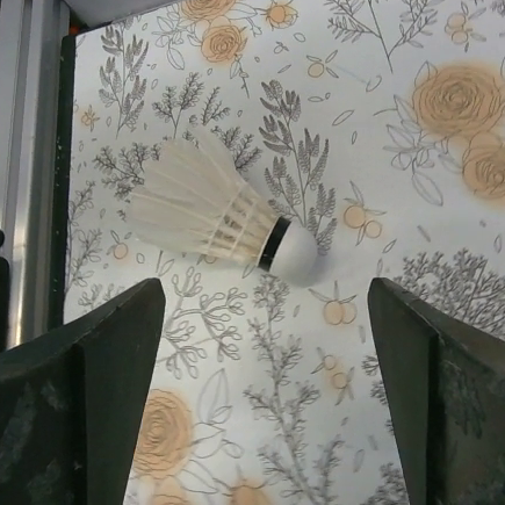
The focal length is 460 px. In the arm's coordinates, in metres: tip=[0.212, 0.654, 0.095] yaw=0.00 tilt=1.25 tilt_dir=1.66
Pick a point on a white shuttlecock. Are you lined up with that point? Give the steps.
White shuttlecock: at (195, 206)
Spot straight below the gripper: (303, 326)
Gap right in the picture ≈ -0.036 m
Gap up in the picture ≈ 0.044 m
Picture right, in the arm's axes = (cos(yaw), sin(yaw)) = (cos(0.00), sin(0.00)) = (1.000, 0.000)
Picture up, in the arm's axes = (-sin(yaw), cos(yaw)) = (0.000, 1.000)
Move = gap right × picture right + gap up × picture up = -0.036 × (1.000, 0.000) + 0.044 × (0.000, 1.000) = (-0.036, 0.044) m
Target = tip + move = (0.212, 0.654) + (-0.036, 0.044) = (0.176, 0.698) m
Length of the move = √((-0.036)² + 0.044²) = 0.057 m
Lined up (within 0.02 m)? 0.057 ≥ 0.02, so no
